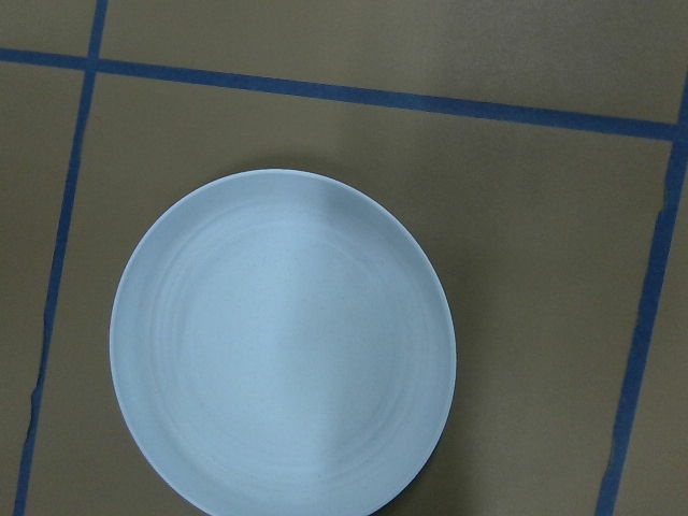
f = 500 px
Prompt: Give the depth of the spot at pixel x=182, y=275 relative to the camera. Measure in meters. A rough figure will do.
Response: about 0.34 m

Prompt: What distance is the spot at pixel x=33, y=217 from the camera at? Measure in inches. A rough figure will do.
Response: about 15 in

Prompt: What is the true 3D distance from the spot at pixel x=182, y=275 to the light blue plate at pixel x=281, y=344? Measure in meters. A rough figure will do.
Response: about 0.08 m

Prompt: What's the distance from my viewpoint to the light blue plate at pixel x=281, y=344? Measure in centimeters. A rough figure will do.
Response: about 33 cm

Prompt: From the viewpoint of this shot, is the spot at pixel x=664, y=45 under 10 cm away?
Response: no

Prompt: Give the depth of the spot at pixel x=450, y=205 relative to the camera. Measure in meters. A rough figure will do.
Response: about 0.32 m

